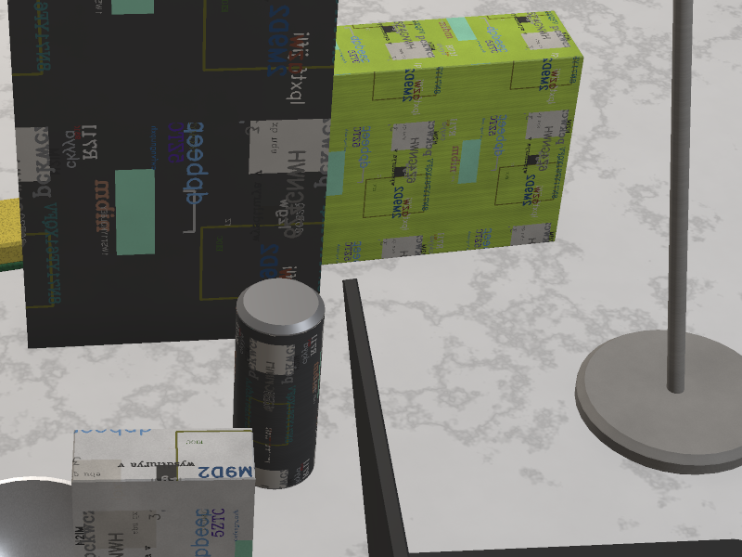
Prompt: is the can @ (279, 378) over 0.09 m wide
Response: Nope

